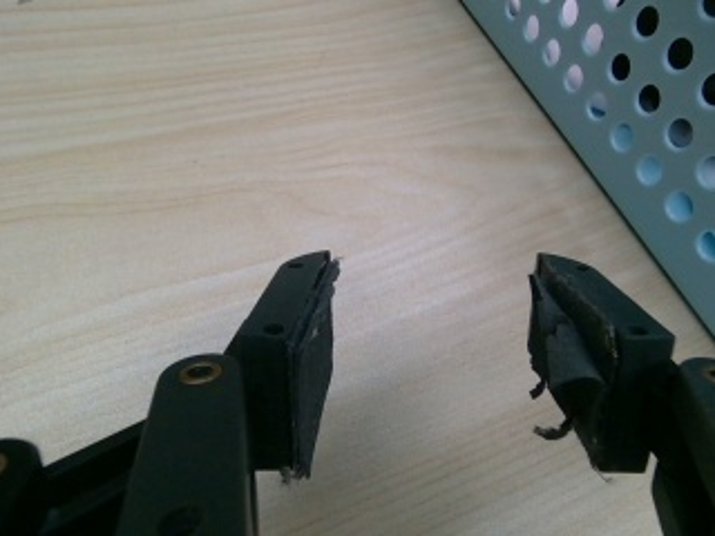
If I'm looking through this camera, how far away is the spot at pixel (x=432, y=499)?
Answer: 0.117 m
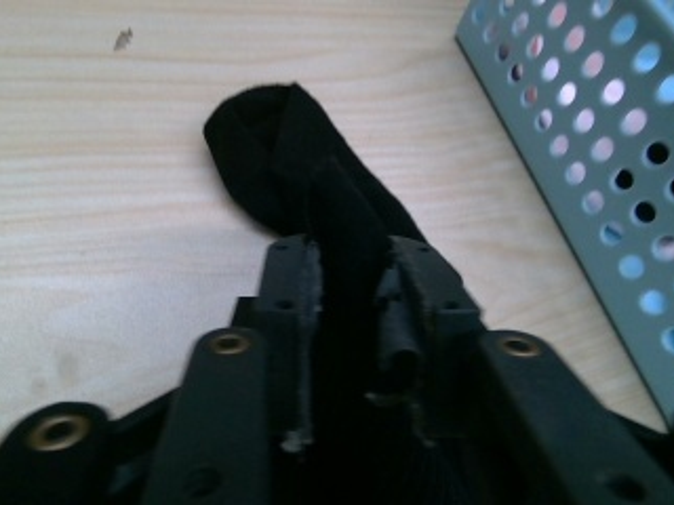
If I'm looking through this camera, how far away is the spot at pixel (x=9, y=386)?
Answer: 0.125 m
